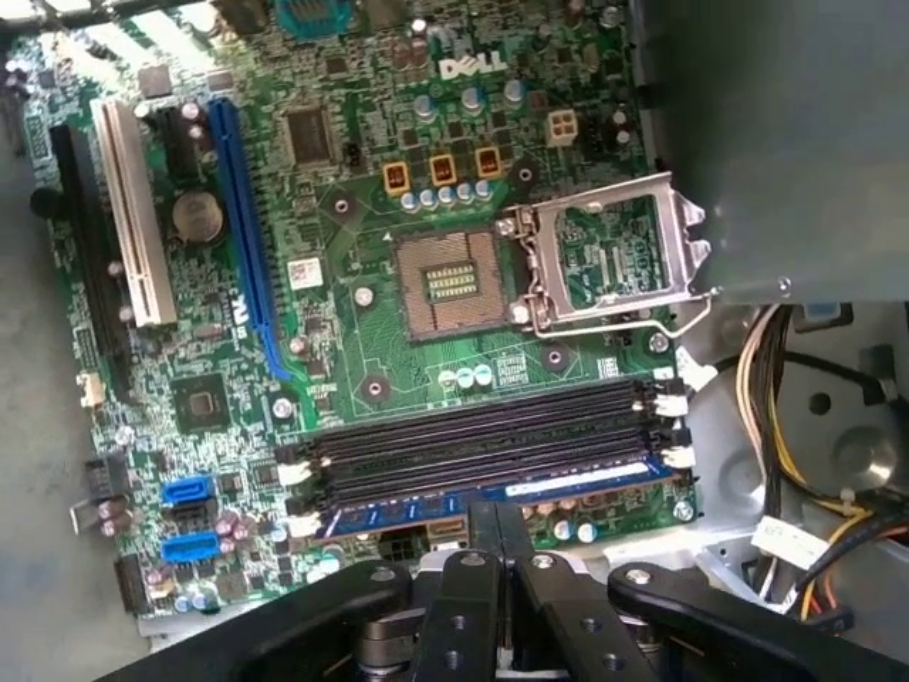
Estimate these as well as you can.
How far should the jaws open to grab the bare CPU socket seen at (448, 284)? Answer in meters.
Approximately 0.040 m.
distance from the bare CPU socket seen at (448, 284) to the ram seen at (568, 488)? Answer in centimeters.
It comes to 9.2 cm.
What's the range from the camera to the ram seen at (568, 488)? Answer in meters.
0.205 m.
